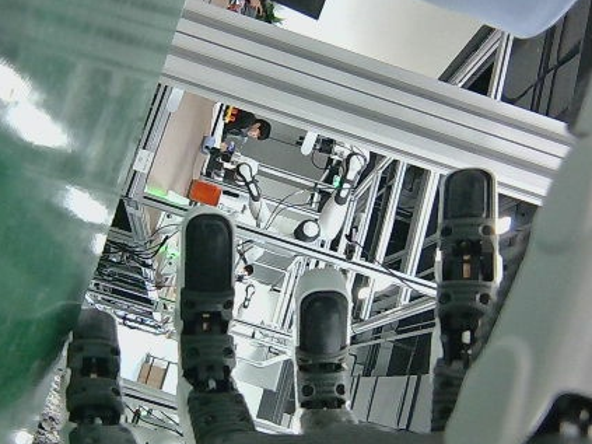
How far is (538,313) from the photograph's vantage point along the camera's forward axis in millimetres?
119

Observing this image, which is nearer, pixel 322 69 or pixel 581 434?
pixel 581 434

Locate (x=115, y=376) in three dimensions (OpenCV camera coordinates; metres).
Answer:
(-0.061, 0.052, 0.214)

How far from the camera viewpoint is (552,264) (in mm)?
121

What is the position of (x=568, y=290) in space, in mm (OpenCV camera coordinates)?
(49, 12, 119)

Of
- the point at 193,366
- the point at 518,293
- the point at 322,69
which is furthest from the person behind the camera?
the point at 322,69

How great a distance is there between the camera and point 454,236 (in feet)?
0.765

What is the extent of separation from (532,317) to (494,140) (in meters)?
0.412

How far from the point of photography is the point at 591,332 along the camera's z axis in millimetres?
113

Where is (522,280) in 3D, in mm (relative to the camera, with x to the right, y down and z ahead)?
(42, 11, 123)

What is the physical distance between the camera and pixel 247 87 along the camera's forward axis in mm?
488

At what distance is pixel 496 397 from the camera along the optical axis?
3.99 inches

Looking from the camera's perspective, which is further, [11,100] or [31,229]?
[31,229]

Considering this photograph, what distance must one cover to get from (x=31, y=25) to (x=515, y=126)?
44.7 cm

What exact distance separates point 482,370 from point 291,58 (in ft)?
1.367

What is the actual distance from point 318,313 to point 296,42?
1.001 feet

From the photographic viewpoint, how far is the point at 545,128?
1.699ft

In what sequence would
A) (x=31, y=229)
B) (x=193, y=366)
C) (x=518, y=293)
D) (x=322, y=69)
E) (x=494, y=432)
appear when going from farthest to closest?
(x=322, y=69), (x=193, y=366), (x=31, y=229), (x=518, y=293), (x=494, y=432)

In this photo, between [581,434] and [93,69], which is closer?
[581,434]

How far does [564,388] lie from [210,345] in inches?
4.64

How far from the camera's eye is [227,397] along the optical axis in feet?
0.618

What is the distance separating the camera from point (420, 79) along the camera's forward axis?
0.511 metres

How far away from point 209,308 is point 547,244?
0.395 ft
